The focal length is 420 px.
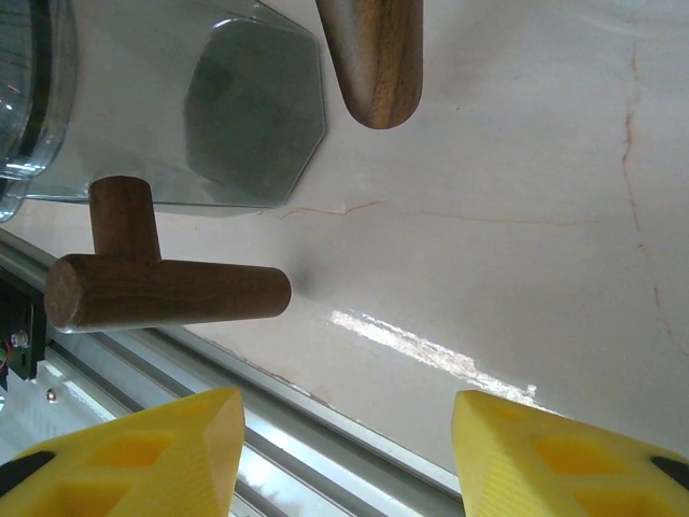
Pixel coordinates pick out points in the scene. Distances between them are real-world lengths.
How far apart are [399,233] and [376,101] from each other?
0.06 m

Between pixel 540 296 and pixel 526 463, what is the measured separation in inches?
3.03

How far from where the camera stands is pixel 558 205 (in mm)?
124

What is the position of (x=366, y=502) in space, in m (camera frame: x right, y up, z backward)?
(0.010, -0.097, -0.168)

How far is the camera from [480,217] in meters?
0.14

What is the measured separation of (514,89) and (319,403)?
0.14 m

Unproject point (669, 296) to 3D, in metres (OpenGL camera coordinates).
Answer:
(0.087, -0.010, -0.111)

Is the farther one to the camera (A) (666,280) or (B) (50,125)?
(A) (666,280)

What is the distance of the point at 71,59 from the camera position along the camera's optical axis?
0.292 feet

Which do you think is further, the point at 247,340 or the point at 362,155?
the point at 247,340

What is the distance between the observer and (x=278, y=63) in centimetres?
14.2

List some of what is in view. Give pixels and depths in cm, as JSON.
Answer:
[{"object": "wooden T-shaped handle", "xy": [162, 289], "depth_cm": 11.5}, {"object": "dripper", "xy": [26, 102], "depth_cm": 8.7}]

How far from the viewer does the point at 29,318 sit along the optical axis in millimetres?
314

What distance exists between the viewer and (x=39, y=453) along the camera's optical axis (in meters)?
0.06

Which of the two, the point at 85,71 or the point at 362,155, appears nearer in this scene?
the point at 85,71

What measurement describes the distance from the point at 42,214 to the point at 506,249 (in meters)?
0.33

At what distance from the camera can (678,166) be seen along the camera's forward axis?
0.11 m

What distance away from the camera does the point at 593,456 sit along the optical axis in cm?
6.7
